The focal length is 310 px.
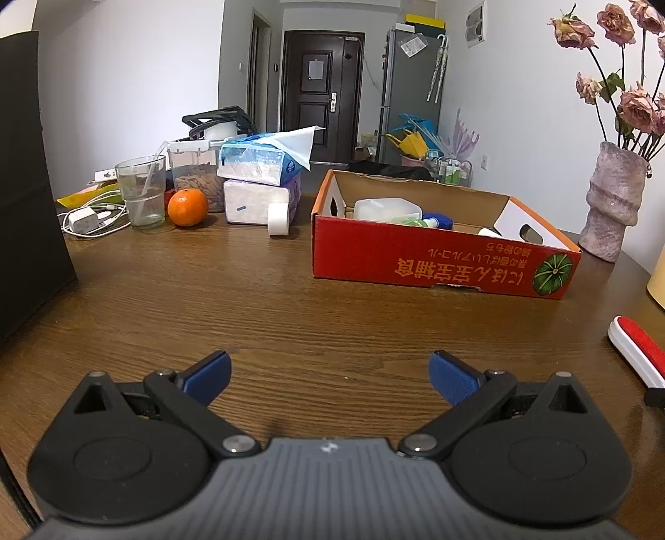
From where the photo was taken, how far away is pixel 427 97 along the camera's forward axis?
8.295ft

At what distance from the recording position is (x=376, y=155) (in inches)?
120.63

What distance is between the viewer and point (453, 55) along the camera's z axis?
207.1 centimetres

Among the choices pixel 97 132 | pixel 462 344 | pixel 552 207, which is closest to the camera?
pixel 462 344

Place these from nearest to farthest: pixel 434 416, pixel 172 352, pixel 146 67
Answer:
pixel 434 416 < pixel 172 352 < pixel 146 67

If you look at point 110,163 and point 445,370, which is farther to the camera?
point 110,163

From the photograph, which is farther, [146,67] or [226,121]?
[146,67]

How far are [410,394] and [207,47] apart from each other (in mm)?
2904

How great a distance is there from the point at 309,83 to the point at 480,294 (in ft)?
15.365

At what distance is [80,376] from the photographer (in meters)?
0.184

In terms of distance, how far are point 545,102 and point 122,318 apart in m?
1.590

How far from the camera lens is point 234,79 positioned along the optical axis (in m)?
2.465

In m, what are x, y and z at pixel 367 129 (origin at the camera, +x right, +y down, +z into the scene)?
(0.539, -2.224, 4.302)

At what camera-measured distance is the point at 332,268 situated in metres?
0.326

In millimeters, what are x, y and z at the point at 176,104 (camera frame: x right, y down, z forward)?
(-1383, -1539, 2203)

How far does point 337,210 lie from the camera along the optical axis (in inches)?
17.19

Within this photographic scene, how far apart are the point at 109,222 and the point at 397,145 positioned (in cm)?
259.9

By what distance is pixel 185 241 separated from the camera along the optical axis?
39.7 centimetres

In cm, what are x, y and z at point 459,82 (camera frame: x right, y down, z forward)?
(104.3, -159.0, 202.3)

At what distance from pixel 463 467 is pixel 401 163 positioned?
298.9cm

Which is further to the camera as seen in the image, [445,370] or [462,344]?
[462,344]

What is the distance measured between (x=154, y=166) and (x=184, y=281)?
216 mm

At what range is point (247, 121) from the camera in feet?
1.524
